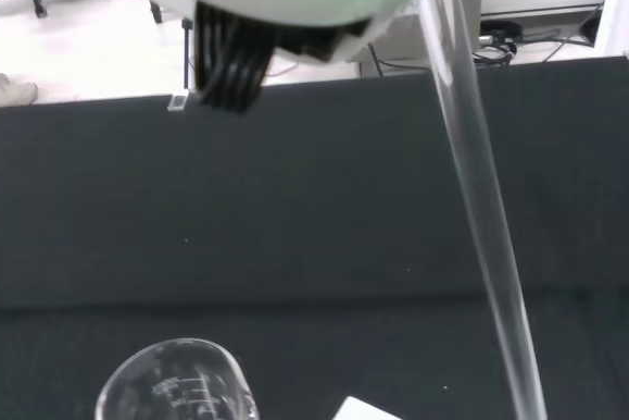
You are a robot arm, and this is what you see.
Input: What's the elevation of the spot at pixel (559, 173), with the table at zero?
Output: 0.0 centimeters
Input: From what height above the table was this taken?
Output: 34.8 centimeters
